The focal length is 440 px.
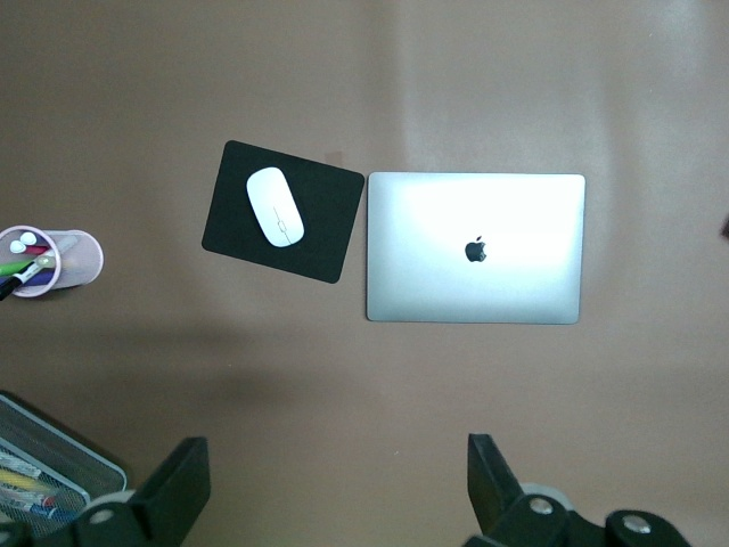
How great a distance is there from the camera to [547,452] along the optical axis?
64.8 centimetres

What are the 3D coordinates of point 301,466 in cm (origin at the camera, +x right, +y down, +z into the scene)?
(-10.0, 28.3, 66.1)

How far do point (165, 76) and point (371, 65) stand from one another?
0.966 ft

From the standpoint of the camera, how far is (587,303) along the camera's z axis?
63.1 centimetres

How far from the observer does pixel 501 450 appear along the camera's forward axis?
0.65 metres

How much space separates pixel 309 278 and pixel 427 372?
22.0 cm

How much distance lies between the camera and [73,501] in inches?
24.39

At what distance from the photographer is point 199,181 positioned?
2.083 feet

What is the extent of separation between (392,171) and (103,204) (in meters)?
0.42

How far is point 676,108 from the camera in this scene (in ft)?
1.99

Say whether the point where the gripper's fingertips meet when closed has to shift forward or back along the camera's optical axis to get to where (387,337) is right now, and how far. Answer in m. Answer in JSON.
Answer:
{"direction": "forward", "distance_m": 0.479}

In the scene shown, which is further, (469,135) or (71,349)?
(71,349)

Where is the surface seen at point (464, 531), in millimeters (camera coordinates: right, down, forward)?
(145, 381, 660)

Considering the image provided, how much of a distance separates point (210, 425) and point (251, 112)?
1.523ft

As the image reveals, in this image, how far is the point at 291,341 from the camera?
648mm

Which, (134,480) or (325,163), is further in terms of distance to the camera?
(134,480)

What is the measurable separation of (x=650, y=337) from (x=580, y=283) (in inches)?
5.16

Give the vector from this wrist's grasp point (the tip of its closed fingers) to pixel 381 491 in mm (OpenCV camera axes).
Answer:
(30, 258, 496)

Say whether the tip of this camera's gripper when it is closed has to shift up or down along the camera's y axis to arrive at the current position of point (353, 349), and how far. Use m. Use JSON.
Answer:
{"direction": "down", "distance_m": 0.041}

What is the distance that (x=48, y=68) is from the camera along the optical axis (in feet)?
2.06

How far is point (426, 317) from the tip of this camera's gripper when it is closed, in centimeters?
48.0

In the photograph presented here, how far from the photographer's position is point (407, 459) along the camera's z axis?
655 mm

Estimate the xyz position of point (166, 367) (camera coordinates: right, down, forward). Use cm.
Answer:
(-30.1, 13.3, 65.7)

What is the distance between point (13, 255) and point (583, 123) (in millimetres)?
774
